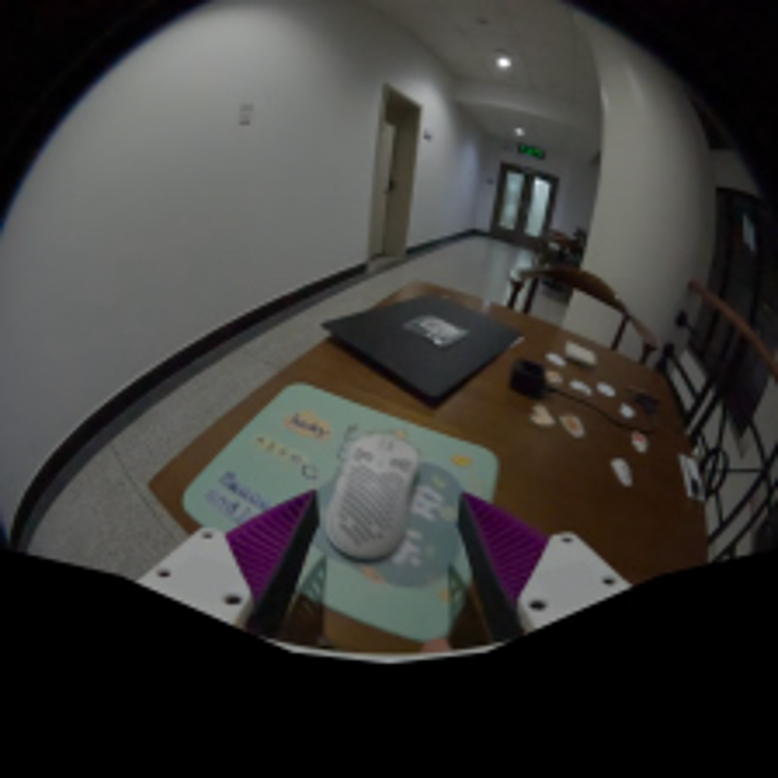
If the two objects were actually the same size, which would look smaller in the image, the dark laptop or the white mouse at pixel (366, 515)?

the dark laptop

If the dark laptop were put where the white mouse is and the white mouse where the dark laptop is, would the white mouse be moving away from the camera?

yes

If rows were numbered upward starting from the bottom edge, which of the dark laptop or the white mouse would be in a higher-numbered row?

the dark laptop

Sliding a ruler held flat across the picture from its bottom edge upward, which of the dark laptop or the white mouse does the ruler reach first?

the white mouse

